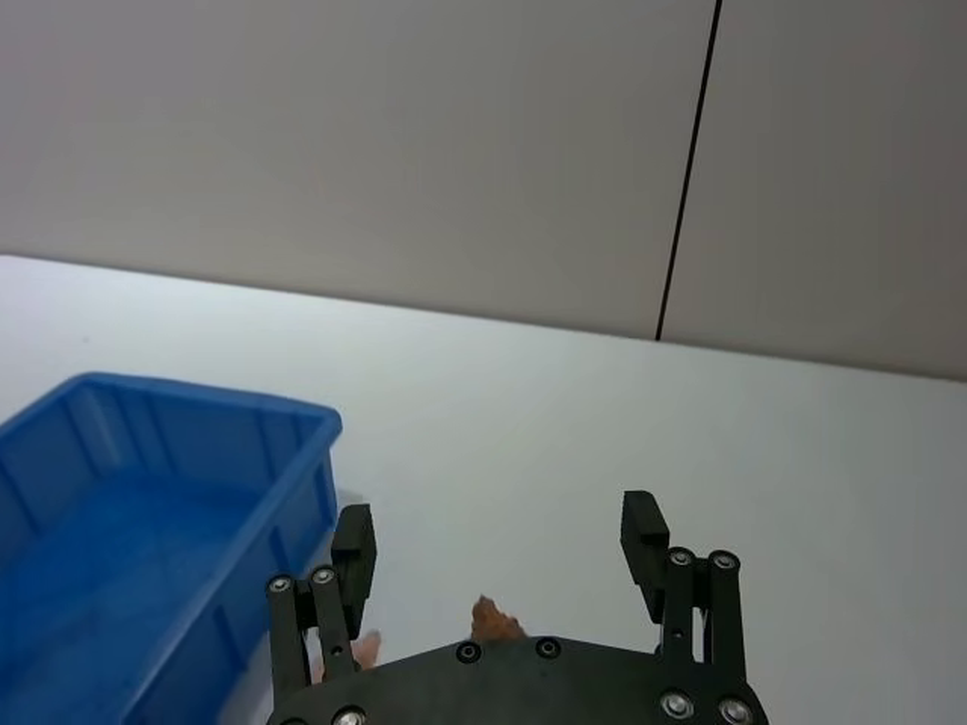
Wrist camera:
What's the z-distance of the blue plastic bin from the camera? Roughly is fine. 354 mm
